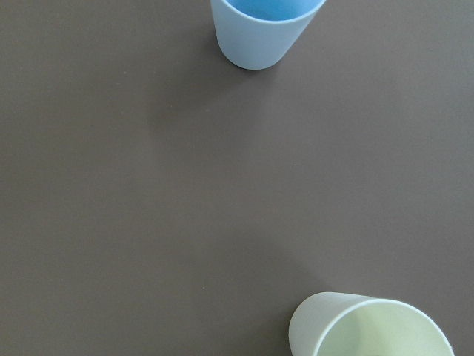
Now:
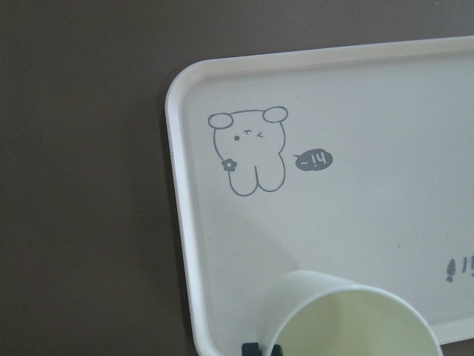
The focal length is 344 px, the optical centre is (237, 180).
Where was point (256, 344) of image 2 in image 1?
out of view
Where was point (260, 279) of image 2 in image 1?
out of view
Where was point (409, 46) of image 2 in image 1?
out of view
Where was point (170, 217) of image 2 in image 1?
out of view
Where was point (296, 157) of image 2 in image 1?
out of view
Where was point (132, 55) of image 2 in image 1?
out of view
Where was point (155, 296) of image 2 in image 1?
out of view
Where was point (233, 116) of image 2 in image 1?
out of view
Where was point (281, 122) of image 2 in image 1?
out of view
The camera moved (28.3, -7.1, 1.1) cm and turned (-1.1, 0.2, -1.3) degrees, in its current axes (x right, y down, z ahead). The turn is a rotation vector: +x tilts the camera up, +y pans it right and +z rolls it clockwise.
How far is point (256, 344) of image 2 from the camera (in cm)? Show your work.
Match in image 1: out of view, so can't triangulate
Estimated depth ≈ 19.9 cm
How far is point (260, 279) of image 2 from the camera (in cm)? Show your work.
Match in image 1: out of view, so can't triangulate
Estimated depth ≈ 24.3 cm
